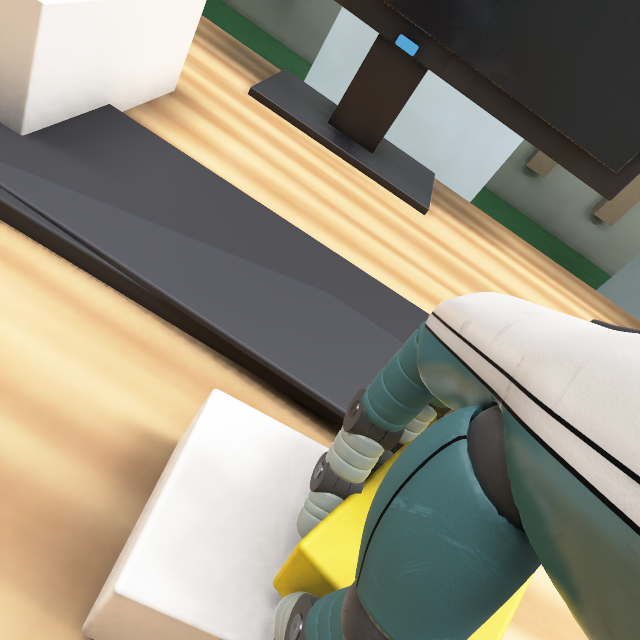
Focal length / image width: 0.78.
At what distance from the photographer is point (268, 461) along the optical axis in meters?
0.21

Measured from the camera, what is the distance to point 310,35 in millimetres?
3480

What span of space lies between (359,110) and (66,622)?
59.7 centimetres

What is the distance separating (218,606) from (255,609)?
0.01 metres

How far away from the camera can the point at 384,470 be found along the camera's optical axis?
179 mm

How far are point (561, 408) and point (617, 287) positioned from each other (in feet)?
8.16

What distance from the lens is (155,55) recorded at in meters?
0.43

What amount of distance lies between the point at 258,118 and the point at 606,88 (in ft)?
1.20

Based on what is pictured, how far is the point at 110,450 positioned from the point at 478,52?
1.702 feet

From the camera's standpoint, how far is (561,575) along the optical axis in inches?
2.63

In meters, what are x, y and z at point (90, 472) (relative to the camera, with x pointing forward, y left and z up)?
(0.223, 0.101, -0.067)

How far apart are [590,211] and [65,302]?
4085 millimetres

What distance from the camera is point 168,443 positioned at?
0.823ft

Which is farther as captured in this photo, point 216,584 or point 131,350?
point 131,350

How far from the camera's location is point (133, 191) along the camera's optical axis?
13.55 inches

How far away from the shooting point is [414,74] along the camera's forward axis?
0.59 m

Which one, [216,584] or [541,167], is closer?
[216,584]

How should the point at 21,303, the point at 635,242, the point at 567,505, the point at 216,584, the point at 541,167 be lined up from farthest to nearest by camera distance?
the point at 635,242 → the point at 541,167 → the point at 21,303 → the point at 216,584 → the point at 567,505

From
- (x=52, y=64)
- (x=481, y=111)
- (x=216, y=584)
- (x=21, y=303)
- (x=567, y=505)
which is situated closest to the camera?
(x=567, y=505)

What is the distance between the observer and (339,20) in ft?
5.25

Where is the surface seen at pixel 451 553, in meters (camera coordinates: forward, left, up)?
(0.084, -0.022, -0.039)

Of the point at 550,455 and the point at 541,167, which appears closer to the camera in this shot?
the point at 550,455

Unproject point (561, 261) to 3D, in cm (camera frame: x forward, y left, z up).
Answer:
(349.4, -166.9, 40.4)
